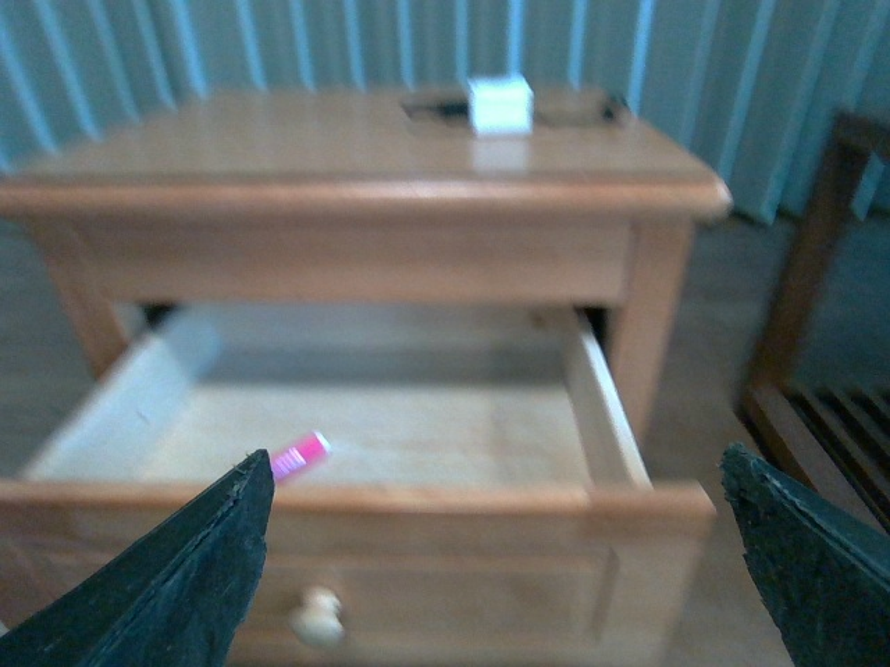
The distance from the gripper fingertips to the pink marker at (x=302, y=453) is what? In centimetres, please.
~35.1 centimetres.
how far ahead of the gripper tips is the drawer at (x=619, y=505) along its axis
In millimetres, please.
~97 millimetres.
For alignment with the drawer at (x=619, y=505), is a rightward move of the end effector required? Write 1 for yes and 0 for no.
1
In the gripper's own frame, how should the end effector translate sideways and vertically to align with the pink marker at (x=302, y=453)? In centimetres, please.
11.9 centimetres to the left and 21.8 centimetres down.
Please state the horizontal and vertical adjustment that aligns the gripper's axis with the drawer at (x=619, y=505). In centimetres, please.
6.8 centimetres to the right and 11.4 centimetres down.
